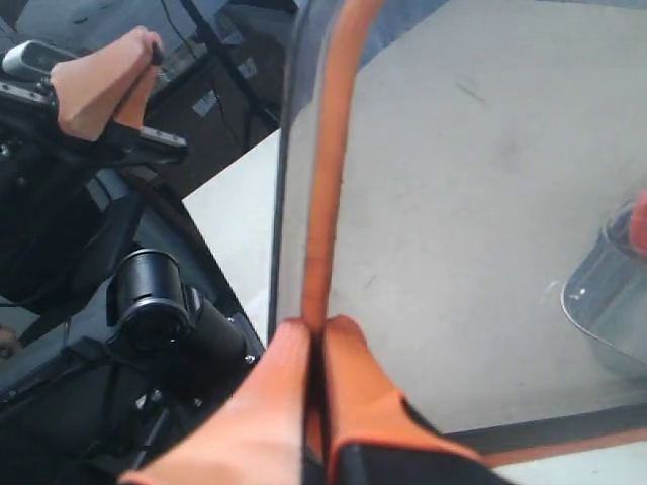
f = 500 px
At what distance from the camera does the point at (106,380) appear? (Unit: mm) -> 523 mm
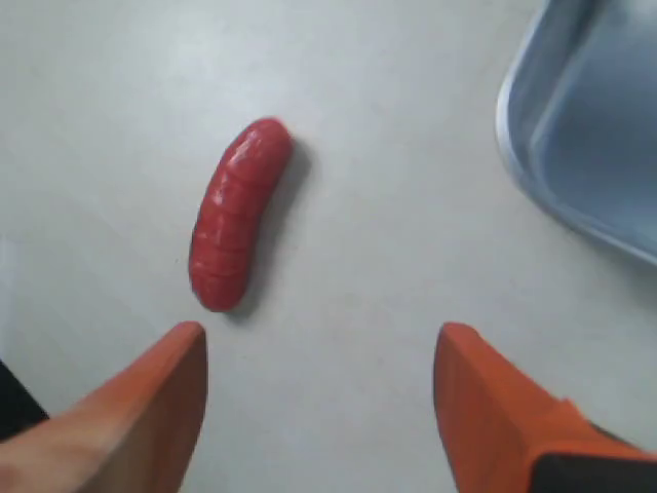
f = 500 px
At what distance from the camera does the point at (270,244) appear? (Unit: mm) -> 246 mm
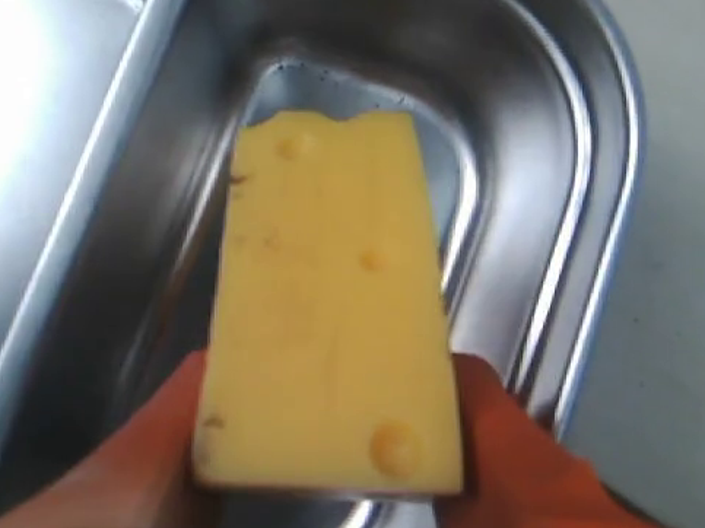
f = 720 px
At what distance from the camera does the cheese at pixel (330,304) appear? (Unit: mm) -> 105 mm
